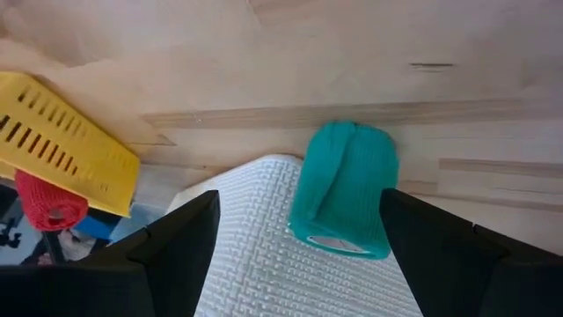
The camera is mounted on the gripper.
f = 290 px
1. Side of the red roll at pixel [55, 208] with respect to the end effector: left or right?
In this image, the red roll at pixel [55, 208] sits on the gripper's left.
2. To line the hand up with the teal bandage roll at pixel [350, 164], how far left or right, and how far up or down? Roughly is fine.
Along its own axes, the gripper should go toward the teal bandage roll at pixel [350, 164] by 2 cm to the right and 1 cm up.
3. How far past the fingertips, in the pointing direction, is the red roll at pixel [55, 208]? Roughly is fine.
In the gripper's forward direction, the gap from the tips to the red roll at pixel [55, 208] measures 9 cm.
